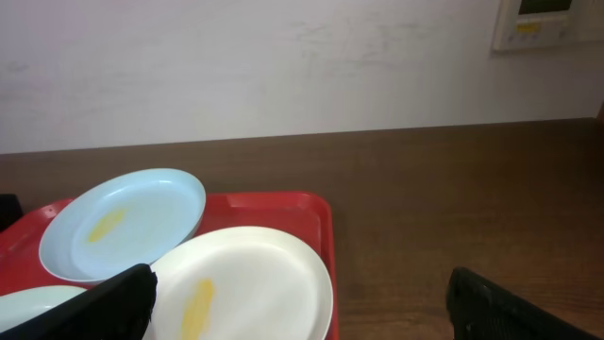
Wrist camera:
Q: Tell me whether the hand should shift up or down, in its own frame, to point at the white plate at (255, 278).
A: Down.
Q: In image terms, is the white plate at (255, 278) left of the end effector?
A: Yes.
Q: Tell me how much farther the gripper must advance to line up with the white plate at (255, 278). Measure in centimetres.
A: About 16.1 cm.
